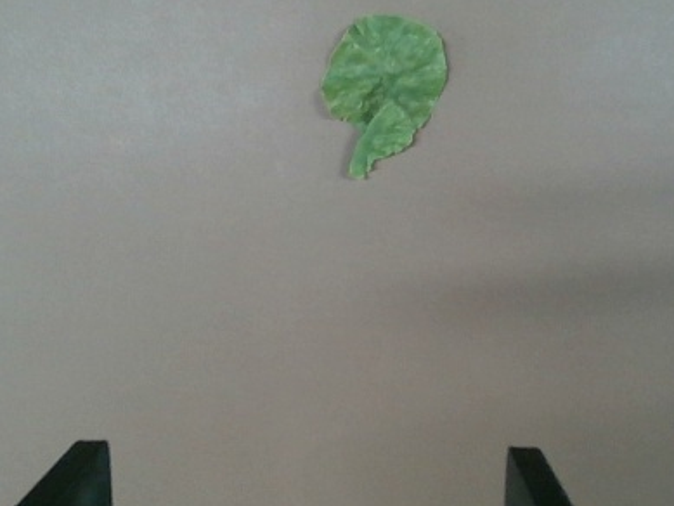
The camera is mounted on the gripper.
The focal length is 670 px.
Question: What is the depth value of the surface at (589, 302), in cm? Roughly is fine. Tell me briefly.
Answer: The camera is 64 centimetres from the surface at (589, 302).

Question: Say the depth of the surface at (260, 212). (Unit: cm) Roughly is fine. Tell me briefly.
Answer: Maybe 63 centimetres.

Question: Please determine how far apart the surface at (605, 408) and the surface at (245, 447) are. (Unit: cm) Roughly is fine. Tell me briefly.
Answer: It comes to 36 centimetres.

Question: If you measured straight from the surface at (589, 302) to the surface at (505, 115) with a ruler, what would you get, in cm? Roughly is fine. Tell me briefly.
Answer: It's about 20 centimetres.

